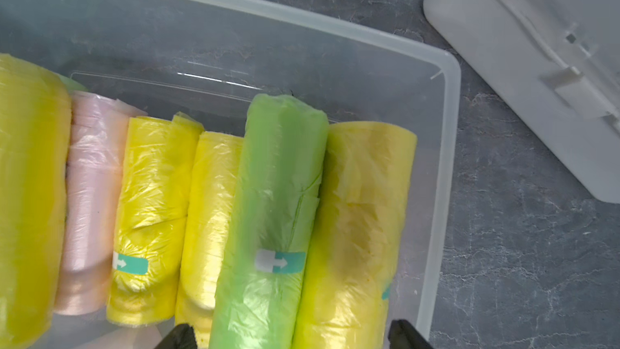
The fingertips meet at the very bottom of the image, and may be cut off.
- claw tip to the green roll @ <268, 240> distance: 0.05 metres
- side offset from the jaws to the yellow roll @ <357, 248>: 0.03 metres right
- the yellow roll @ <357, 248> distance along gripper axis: 0.05 metres
